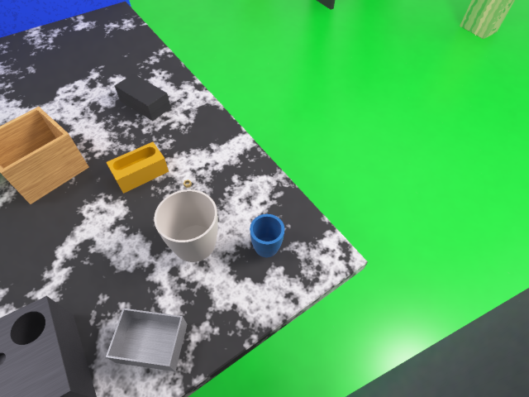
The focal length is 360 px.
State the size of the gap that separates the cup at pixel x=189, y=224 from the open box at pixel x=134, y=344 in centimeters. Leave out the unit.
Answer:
8.6
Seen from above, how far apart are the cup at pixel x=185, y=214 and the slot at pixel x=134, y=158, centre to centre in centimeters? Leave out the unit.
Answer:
18.8
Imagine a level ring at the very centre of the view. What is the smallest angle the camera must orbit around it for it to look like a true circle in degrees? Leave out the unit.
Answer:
35
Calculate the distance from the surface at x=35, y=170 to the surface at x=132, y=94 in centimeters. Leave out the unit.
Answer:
23.9
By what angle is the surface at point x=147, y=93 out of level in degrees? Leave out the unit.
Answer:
0
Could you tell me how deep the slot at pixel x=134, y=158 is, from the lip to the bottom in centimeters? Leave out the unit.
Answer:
2.0
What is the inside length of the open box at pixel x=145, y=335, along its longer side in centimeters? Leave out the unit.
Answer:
7.7
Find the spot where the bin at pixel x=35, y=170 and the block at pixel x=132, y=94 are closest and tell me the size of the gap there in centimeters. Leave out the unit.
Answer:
14.8
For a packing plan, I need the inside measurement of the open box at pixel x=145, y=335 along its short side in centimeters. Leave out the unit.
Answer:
5.7
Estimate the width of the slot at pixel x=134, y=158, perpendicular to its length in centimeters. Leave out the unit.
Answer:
2.4
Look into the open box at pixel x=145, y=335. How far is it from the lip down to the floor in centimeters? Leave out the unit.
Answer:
3.6
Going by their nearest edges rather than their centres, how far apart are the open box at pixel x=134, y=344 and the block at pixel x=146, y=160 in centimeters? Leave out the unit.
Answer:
22.4
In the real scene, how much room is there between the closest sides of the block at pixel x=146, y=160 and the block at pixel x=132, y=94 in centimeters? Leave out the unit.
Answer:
9.7
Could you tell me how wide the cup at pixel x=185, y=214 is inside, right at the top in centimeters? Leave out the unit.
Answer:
8.3
